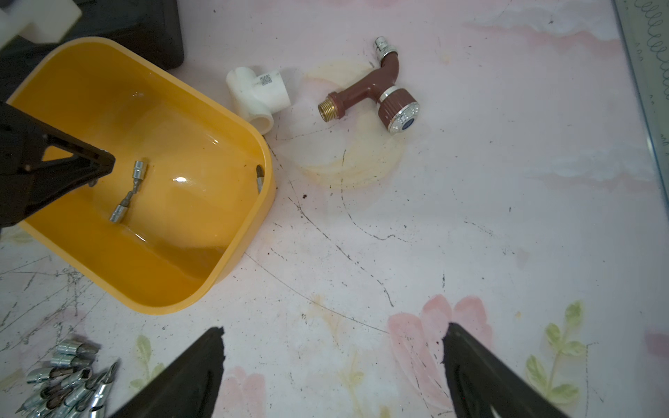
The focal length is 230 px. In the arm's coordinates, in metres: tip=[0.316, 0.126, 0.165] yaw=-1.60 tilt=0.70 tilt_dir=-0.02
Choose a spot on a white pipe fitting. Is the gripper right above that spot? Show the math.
White pipe fitting: at (259, 93)
Going straight down, the gripper lands at: (332, 293)
Offset right in the image ≈ -0.077 m
Offset up in the image ≈ 0.186 m
Image right, in the arm's axes = (cos(yaw), sin(yaw)) = (cos(-1.60), sin(-1.60)) = (-0.029, -1.000)
Image up, in the arm's axes = (-sin(yaw), cos(yaw)) = (1.000, -0.029)
Move = offset right × image right + offset up × image up = -0.077 × (-0.029, -1.000) + 0.186 × (1.000, -0.029) = (0.188, 0.072) m
Target = tip + move = (0.316, 0.126) + (0.188, 0.072) = (0.504, 0.198) m
Distance to move = √(0.188² + 0.072²) = 0.201 m
Lined up (within 0.02 m)? 0.201 ≥ 0.02, so no
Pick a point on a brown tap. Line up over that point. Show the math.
Brown tap: at (398, 105)
Going straight down, the gripper lands at: (332, 293)
Offset right in the image ≈ 0.065 m
Offset up in the image ≈ 0.174 m
Image right, in the arm's axes = (cos(yaw), sin(yaw)) = (cos(-1.60), sin(-1.60)) = (-0.029, -1.000)
Image up, in the arm's axes = (-sin(yaw), cos(yaw)) = (1.000, -0.029)
Move = offset right × image right + offset up × image up = 0.065 × (-0.029, -1.000) + 0.174 × (1.000, -0.029) = (0.172, -0.070) m
Target = tip + move = (0.316, 0.126) + (0.172, -0.070) = (0.488, 0.056) m
Distance to move = √(0.172² + (-0.070)²) = 0.186 m
Lined up before moving (within 0.02 m)? 0.186 ≥ 0.02, so no
